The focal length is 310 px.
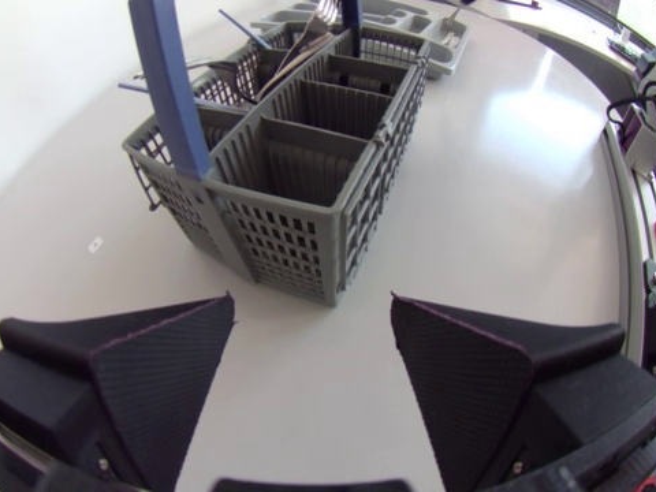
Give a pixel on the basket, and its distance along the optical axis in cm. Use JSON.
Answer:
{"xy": [295, 205], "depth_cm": 12.2}

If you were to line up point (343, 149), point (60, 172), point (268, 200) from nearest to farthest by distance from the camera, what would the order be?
point (268, 200)
point (343, 149)
point (60, 172)

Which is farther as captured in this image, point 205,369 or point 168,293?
point 168,293

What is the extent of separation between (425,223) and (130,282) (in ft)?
0.88

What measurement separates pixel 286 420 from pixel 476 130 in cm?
36.0

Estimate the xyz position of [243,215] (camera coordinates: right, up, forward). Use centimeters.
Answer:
(-4.1, 1.5, 14.8)

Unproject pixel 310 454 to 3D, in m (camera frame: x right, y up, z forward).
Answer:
(-0.009, -0.136, 0.169)

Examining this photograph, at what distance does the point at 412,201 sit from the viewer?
273 millimetres

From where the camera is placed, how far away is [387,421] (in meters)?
0.18

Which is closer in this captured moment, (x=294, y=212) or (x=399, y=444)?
(x=294, y=212)

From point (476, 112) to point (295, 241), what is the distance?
340 millimetres

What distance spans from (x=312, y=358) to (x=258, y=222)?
0.11 meters

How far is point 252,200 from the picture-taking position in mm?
130

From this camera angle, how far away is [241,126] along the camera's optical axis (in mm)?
158

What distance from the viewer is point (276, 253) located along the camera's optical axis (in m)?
0.17

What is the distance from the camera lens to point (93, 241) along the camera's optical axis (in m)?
0.26

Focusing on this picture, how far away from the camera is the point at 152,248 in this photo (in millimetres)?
256

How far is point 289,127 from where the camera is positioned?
167mm
